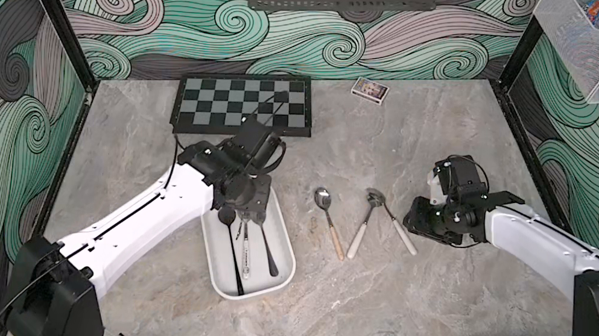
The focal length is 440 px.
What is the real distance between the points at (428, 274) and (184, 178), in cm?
59.3
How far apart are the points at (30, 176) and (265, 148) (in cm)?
64.7
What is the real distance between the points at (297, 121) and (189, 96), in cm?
29.4
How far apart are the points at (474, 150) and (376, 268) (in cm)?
42.2
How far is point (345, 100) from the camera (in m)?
1.21
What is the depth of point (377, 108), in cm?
117.9
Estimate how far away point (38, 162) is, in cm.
103.1
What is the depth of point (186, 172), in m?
0.56
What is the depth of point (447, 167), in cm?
74.6
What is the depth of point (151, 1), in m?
1.09
